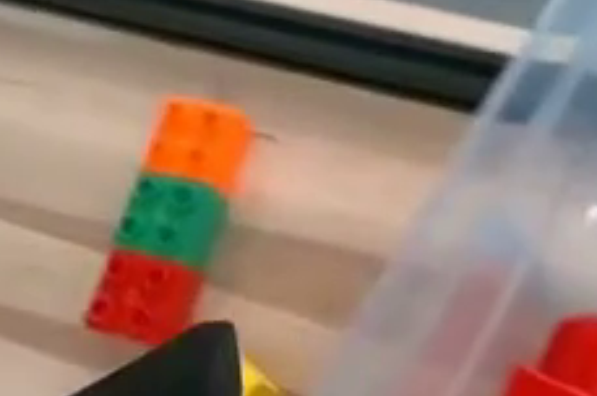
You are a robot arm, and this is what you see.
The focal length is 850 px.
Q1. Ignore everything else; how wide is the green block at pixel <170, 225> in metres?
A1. 0.037

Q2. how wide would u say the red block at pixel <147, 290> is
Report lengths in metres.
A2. 0.036

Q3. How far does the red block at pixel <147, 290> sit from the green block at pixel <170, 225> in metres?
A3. 0.026

